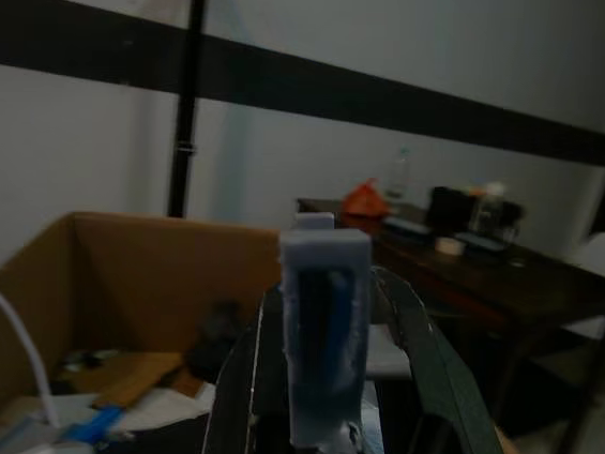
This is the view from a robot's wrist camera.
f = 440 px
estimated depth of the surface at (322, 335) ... 6.6 centimetres
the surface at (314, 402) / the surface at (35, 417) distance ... 32.6 centimetres
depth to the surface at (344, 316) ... 6.5 centimetres
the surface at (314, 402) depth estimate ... 6.8 centimetres
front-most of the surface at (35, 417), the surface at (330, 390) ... the surface at (330, 390)
